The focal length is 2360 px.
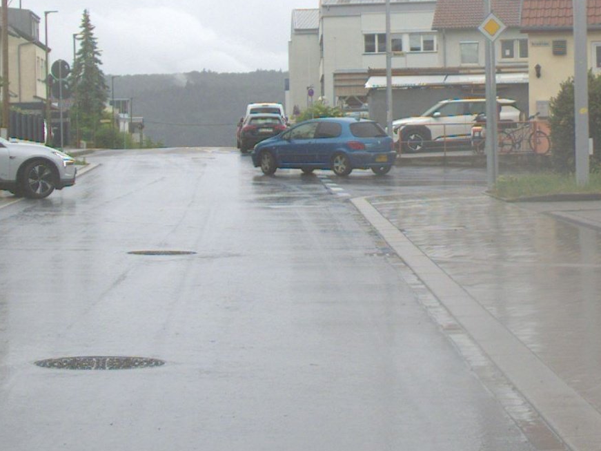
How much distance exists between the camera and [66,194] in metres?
45.8

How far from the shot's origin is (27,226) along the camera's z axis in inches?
1791

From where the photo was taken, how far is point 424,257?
2556cm

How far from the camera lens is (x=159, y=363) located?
14.9 meters

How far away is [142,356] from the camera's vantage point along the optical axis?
15246 mm

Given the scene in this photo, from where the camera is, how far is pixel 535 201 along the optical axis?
38.1 meters

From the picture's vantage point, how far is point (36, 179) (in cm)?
4578

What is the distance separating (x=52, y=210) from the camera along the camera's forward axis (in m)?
45.7

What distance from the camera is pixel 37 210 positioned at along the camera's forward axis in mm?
45585
